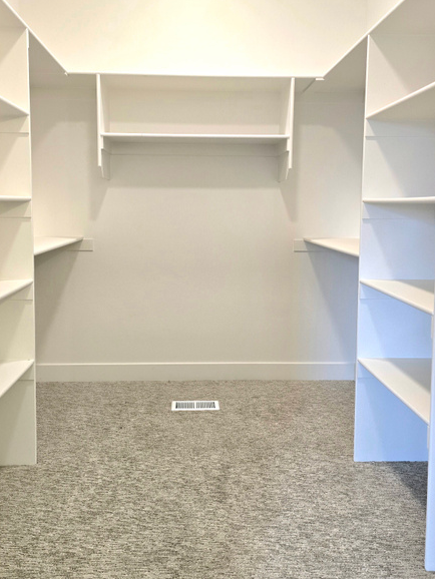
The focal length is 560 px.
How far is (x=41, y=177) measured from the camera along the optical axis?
355 cm

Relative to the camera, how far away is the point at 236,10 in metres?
3.43

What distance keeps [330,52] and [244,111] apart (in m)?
0.66

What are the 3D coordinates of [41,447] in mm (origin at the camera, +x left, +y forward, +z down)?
(856, 2729, 766)

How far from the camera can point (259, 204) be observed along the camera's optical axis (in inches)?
144

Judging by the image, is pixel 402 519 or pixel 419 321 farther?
pixel 419 321

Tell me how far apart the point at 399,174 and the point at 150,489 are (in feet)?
5.66

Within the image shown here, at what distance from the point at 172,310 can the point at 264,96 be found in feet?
4.99

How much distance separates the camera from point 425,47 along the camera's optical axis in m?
2.39

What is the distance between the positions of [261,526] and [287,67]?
106 inches

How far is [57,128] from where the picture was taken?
138 inches

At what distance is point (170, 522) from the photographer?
6.89 feet

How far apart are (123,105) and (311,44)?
1258 millimetres

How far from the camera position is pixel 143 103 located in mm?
3479

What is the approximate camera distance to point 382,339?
2.58 meters

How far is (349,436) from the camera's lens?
2.93 meters

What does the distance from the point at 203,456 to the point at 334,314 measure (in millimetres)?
1553

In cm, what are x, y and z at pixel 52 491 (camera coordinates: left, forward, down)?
(68, 232, 83)

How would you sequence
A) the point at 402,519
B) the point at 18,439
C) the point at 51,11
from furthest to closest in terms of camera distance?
1. the point at 51,11
2. the point at 18,439
3. the point at 402,519

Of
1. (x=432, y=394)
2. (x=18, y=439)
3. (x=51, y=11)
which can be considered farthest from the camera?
(x=51, y=11)

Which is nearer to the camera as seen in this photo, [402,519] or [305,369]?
[402,519]

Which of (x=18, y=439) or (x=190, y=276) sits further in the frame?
(x=190, y=276)

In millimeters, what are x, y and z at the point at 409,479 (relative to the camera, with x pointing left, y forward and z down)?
(-830, 2484, 819)
